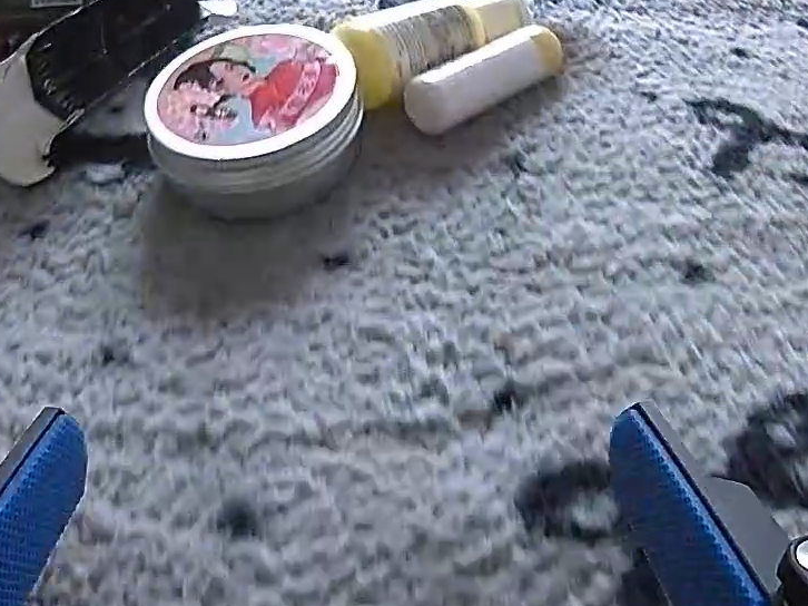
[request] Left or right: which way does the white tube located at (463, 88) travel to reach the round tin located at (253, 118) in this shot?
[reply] left
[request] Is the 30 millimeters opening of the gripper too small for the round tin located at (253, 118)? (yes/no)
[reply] yes
